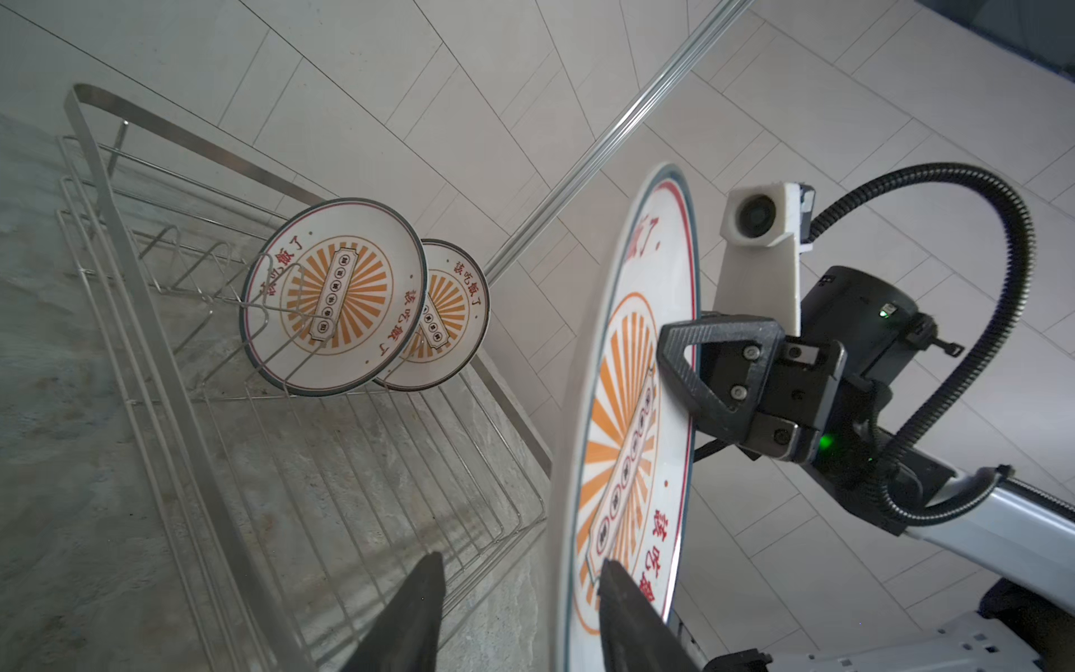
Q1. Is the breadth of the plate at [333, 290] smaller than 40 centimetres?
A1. Yep

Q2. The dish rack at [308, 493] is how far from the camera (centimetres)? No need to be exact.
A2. Approximately 31 centimetres

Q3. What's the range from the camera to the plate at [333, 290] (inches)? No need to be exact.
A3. Approximately 14 inches

